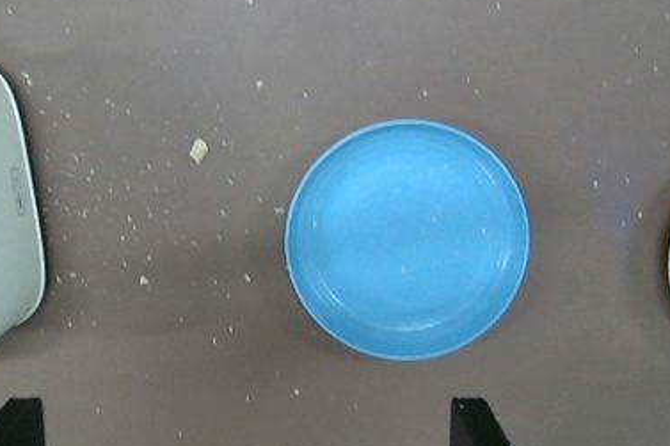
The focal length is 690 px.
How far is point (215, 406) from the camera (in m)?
0.602
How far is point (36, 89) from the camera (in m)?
0.577
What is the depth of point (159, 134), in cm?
57.9
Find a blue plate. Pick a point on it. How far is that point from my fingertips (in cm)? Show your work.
Where the fingertips would meet: at (251, 412), depth ≈ 16.4 cm
Blue plate: at (407, 223), depth ≈ 57.8 cm
Ahead = object depth − fingertip depth = 57.8 − 16.4 = 41.4 cm
Right of the fingertips ≈ 10.5 cm
Down from the fingertips ≈ -0.2 cm
Distance = √(ahead² + right² + down²) = √(41.4² + 10.5² + (-0.2)²) = 42.7 cm
